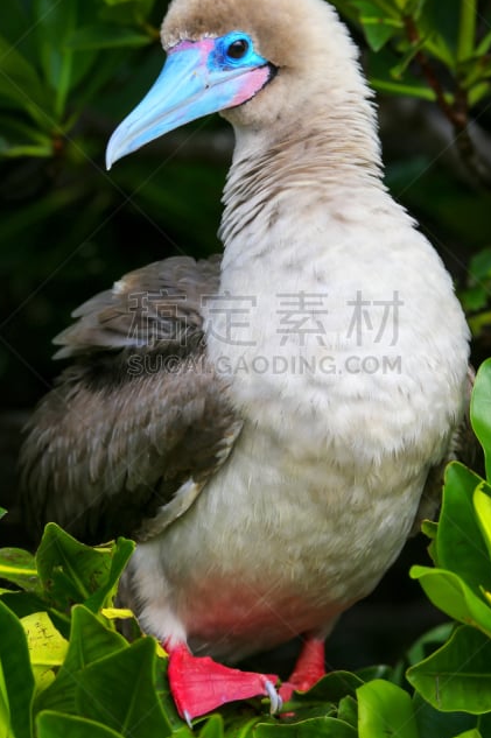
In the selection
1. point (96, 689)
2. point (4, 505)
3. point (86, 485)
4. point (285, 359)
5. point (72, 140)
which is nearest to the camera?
point (96, 689)

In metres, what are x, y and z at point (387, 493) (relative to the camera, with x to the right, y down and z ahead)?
(0.37, 0.32, 3.42)

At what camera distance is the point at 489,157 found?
571 cm

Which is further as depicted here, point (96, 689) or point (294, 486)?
point (294, 486)

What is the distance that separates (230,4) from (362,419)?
1.28 metres

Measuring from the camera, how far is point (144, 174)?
17.5ft

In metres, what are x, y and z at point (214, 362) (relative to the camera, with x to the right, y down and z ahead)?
(-0.08, -0.02, 3.47)

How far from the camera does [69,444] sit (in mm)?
3954

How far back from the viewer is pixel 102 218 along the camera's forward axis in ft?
18.2

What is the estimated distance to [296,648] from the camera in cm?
532

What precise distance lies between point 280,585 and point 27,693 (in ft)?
4.14

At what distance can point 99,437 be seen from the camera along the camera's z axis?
12.5 feet

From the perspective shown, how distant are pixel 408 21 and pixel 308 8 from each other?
39 centimetres

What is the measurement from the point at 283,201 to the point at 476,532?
1.31m

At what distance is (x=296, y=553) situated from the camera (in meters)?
3.50

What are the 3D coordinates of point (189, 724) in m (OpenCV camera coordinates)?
(-0.14, 0.90, 3.36)

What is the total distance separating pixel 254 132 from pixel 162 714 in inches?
77.6

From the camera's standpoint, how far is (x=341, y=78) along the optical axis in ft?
12.2

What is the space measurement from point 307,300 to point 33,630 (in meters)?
1.08

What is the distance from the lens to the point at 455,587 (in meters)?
2.34

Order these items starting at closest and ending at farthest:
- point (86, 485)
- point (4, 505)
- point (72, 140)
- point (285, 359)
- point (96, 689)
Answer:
point (96, 689) → point (285, 359) → point (86, 485) → point (72, 140) → point (4, 505)

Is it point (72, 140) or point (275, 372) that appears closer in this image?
point (275, 372)

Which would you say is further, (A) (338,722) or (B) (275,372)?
(B) (275,372)
